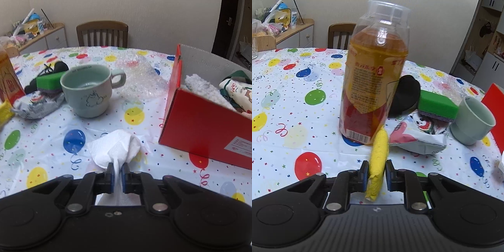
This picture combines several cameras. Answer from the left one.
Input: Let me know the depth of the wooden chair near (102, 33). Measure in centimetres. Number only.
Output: 101.3
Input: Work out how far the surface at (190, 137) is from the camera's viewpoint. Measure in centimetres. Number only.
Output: 19.3
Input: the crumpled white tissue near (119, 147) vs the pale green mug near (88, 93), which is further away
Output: pale green mug
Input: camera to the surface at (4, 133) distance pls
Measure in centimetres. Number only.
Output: 23.2
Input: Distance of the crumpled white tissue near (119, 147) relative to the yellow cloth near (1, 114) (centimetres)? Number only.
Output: 28.7
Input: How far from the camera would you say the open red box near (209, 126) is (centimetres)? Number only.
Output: 16.1
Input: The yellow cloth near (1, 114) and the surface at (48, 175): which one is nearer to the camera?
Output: surface at (48, 175)
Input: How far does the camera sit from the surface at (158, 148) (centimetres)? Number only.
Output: 22.4
